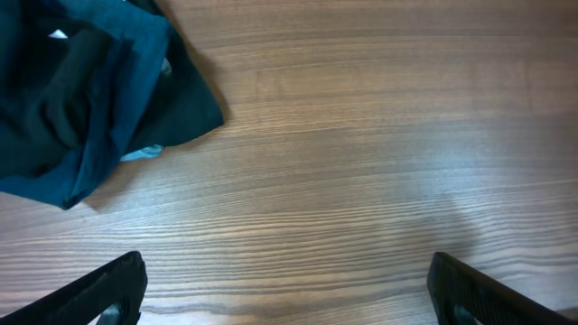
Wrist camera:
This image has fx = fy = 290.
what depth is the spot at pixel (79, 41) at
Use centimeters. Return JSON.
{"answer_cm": 28.7}
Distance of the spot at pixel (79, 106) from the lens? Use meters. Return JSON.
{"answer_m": 0.289}
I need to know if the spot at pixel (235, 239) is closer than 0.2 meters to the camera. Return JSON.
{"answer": false}
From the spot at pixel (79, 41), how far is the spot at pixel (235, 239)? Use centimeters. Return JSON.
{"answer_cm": 29.9}
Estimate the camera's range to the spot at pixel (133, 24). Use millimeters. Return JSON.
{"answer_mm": 346}
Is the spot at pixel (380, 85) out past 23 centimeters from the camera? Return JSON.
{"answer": true}
